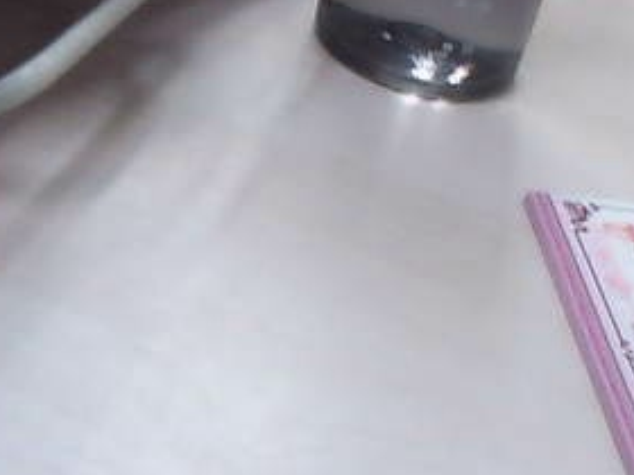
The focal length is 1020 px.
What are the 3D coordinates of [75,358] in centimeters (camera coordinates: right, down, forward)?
(-4.7, 2.4, 20.6)

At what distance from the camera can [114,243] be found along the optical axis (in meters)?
0.237

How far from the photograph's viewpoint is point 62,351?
0.207 metres

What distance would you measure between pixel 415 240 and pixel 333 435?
7.5 cm

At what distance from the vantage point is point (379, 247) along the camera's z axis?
257 millimetres

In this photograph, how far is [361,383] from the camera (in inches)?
8.52

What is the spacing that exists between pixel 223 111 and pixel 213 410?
0.379ft

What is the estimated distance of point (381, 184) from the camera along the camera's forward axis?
281 mm

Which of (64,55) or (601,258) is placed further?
(601,258)

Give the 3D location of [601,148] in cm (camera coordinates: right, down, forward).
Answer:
(9.1, -2.9, 32.6)

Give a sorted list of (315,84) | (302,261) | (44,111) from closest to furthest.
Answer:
1. (302,261)
2. (44,111)
3. (315,84)

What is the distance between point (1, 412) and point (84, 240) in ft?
0.179

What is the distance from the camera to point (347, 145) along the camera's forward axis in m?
0.294

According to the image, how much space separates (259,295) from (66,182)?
2.24 inches

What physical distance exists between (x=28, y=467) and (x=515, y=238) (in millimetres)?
144

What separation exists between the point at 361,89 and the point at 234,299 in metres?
0.115

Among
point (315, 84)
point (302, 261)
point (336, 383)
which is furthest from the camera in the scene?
point (315, 84)

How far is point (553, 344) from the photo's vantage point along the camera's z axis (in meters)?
0.240

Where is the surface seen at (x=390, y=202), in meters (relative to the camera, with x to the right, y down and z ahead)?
(0.020, -0.009, 0.274)

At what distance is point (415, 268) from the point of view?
0.254 meters

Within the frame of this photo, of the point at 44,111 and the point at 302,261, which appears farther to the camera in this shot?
the point at 44,111

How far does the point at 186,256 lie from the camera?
9.40 inches

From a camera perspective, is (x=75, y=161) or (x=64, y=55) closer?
(x=64, y=55)
